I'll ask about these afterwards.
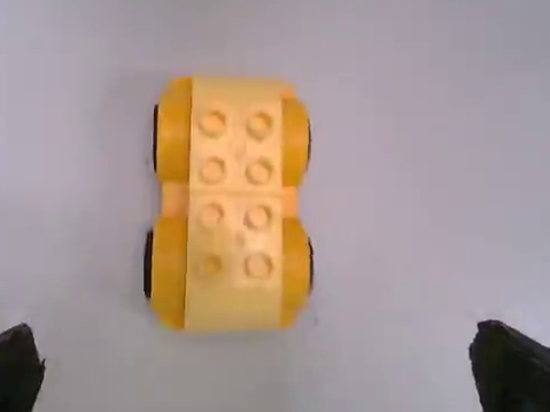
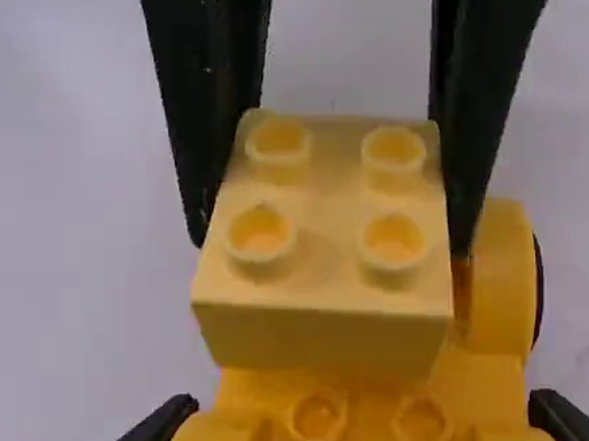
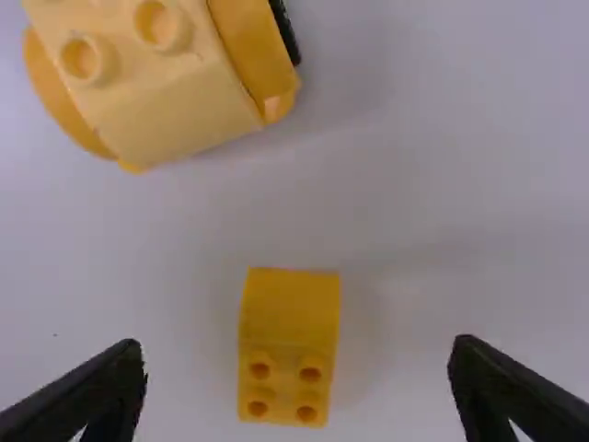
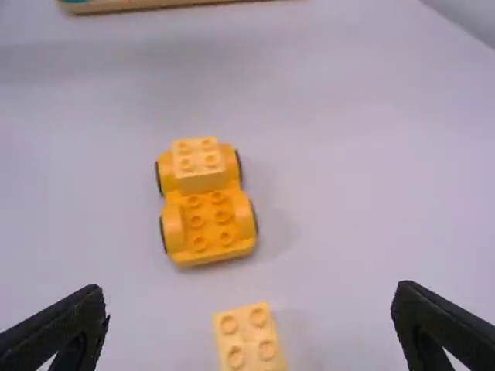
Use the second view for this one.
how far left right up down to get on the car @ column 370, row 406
Right by 0.0 centimetres, up by 1.0 centimetres
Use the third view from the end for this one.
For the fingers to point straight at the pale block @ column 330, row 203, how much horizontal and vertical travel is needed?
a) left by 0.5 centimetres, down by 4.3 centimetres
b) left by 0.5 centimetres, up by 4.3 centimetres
b
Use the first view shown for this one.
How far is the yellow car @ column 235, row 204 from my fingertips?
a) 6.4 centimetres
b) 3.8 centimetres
a
